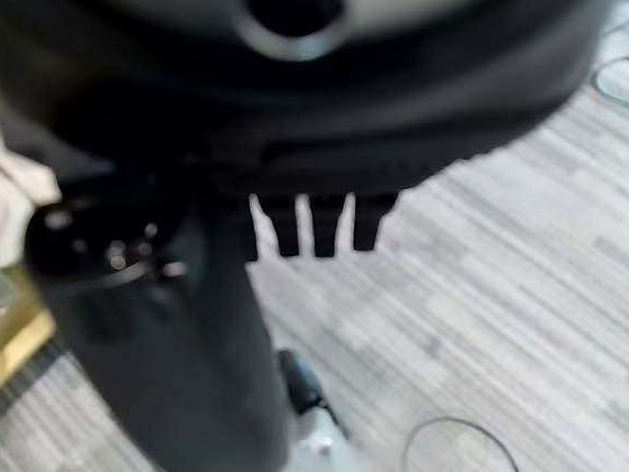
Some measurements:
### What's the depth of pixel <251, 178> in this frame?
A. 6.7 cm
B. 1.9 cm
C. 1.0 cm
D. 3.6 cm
A. 6.7 cm

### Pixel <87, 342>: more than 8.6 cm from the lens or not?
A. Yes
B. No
B. No

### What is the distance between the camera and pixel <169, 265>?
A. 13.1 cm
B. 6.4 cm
B. 6.4 cm

